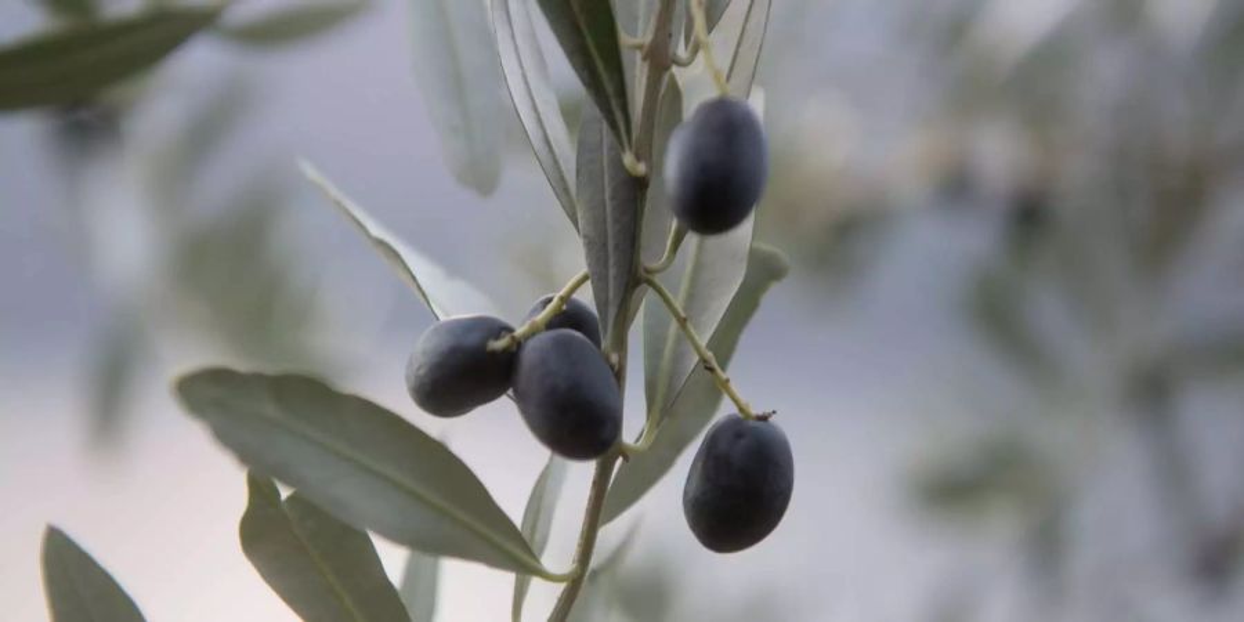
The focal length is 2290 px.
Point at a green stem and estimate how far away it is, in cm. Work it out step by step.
Position in the image: (701, 350)
Endpoints: (648, 275), (751, 419)
Size in the image = sqrt((751 - 648)**2 + (419 - 275)**2) = 177 px
True size ~ 2.5 cm
Depth = focal length * true size / size in the image = 2290 * 2.5 / 177 = 32.3 cm
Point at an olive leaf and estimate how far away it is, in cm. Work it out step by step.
Position in the image: (358, 463)
Endpoints: (181, 378), (546, 571)
Size in the image = sqrt((546 - 181)**2 + (571 - 378)**2) = 413 px
True size ~ 5.5 cm
Depth = focal length * true size / size in the image = 2290 * 5.5 / 413 = 30.5 cm
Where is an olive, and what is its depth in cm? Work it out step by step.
Position in the image: (716, 166)
Endpoints: (702, 232), (730, 98)
Size in the image = sqrt((730 - 702)**2 + (232 - 98)**2) = 137 px
True size ~ 1.7 cm
Depth = focal length * true size / size in the image = 2290 * 1.7 / 137 = 28.4 cm
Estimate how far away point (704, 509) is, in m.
0.31
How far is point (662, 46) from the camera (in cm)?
30.9
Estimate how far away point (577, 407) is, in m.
0.30
